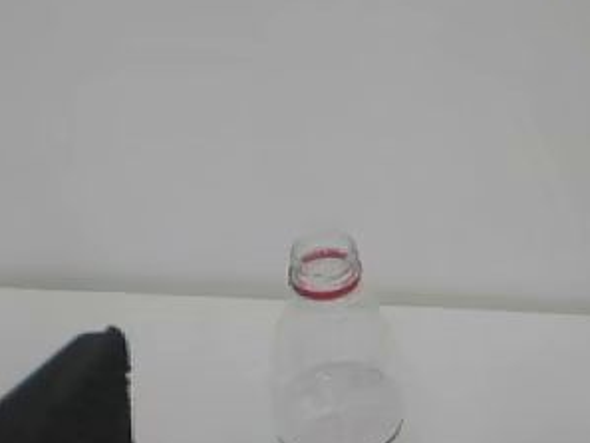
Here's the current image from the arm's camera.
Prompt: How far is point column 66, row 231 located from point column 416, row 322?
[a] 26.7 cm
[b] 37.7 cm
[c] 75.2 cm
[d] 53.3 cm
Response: a

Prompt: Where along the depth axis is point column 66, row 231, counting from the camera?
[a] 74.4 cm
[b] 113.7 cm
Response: a

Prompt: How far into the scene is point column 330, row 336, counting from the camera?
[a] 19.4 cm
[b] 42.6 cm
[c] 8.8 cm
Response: b

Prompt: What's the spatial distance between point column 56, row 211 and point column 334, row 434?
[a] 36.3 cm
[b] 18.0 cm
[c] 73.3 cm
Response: a

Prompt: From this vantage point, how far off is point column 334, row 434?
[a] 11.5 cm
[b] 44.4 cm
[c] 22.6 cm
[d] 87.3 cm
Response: b

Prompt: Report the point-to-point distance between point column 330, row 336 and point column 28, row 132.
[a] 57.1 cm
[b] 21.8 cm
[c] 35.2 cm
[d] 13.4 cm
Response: c

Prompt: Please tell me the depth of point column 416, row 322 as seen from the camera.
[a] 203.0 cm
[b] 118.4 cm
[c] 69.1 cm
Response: c

